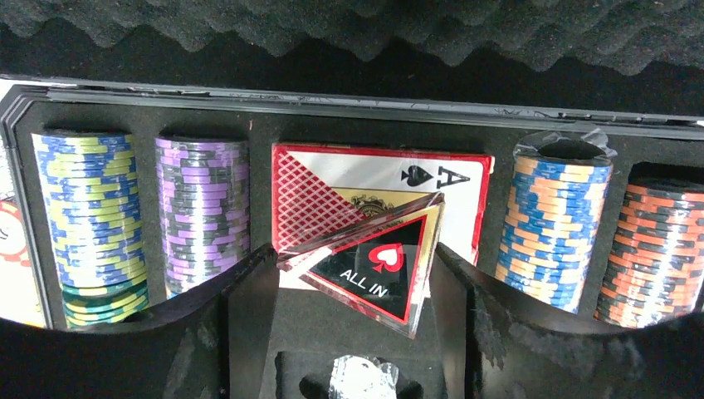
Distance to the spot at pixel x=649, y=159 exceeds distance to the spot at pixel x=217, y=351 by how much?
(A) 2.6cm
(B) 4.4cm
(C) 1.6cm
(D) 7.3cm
D
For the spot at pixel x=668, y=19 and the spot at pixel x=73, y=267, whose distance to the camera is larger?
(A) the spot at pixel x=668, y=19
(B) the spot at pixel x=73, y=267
B
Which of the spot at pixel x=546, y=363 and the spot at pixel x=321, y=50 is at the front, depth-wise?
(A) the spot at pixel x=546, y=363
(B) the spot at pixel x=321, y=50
A
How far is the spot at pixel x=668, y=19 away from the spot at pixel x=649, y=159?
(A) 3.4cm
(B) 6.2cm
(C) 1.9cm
B
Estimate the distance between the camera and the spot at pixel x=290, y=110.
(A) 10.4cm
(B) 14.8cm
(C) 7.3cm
B
